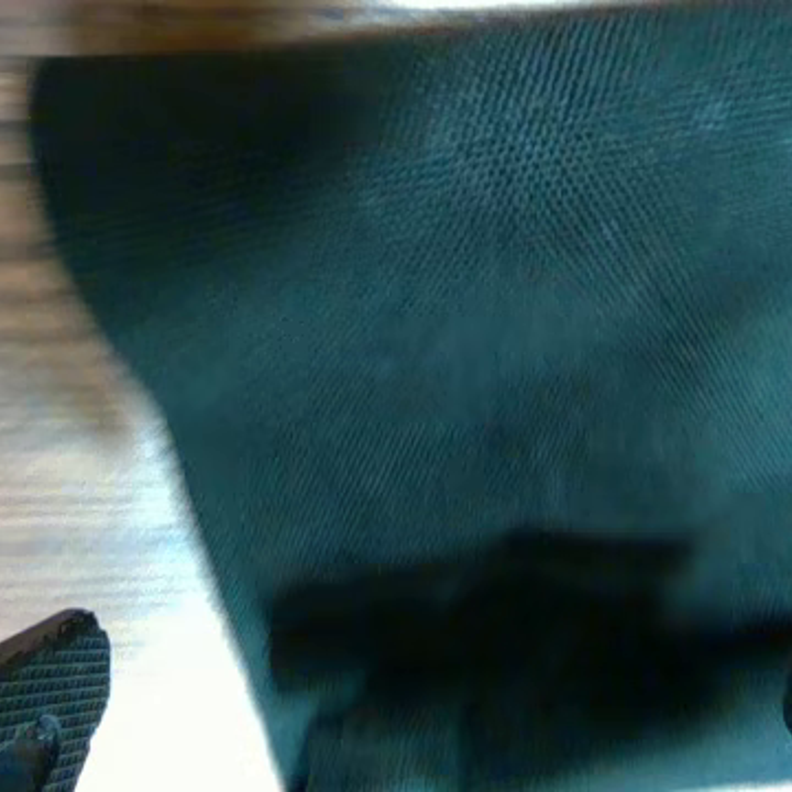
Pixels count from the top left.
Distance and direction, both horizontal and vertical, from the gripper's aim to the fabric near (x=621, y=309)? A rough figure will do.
Shift 26 mm right and 37 mm up.
